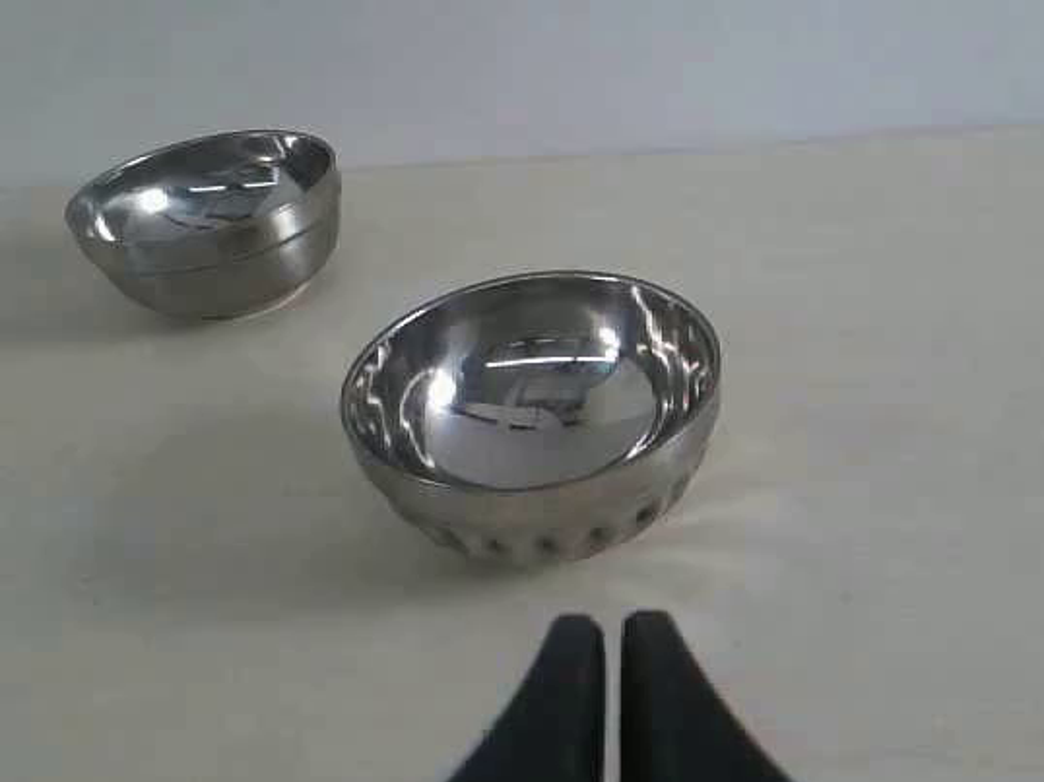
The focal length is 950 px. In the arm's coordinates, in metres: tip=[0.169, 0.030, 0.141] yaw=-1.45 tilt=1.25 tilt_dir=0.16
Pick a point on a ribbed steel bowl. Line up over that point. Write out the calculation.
Ribbed steel bowl: at (528, 414)
Spot straight below the gripper: below the picture
Gap right in the picture: about -0.044 m
Gap up in the picture: about 0.213 m
Picture right, in the arm's axes = (cos(yaw), sin(yaw)) = (cos(-1.45), sin(-1.45)) = (0.121, -0.993)
Picture up, in the arm's axes = (-sin(yaw), cos(yaw)) = (0.993, 0.121)
Move = gap right * picture right + gap up * picture up = -0.044 * (0.121, -0.993) + 0.213 * (0.993, 0.121) = (0.206, 0.069) m
Goal = tip + move = (0.169, 0.030) + (0.206, 0.069) = (0.375, 0.099) m
Distance to move = sqrt(0.206^2 + 0.069^2) = 0.217 m
Lined up to begin with (within 0.02 m)? 0.217 >= 0.02, so no
